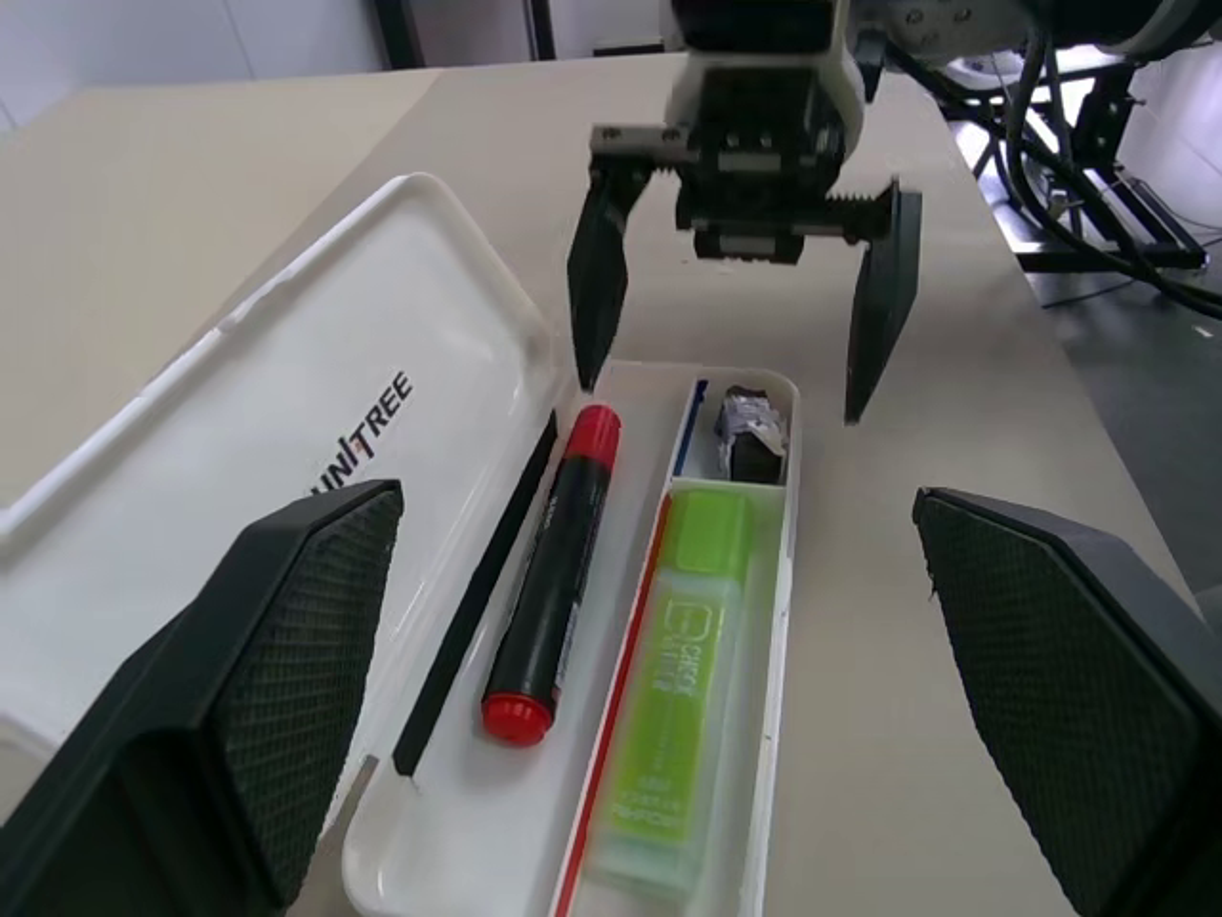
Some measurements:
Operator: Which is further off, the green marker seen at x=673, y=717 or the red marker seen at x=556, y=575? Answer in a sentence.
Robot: Ranking the green marker seen at x=673, y=717 and the red marker seen at x=556, y=575 by depth, the farther comes out as the red marker.
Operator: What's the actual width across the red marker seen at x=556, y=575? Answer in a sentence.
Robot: Width-wise, the red marker seen at x=556, y=575 comes in at 1.7 centimeters.
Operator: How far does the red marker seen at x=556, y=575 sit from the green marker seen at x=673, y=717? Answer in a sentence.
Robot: The vector from the green marker seen at x=673, y=717 to the red marker seen at x=556, y=575 has a length of 5.2 centimeters.
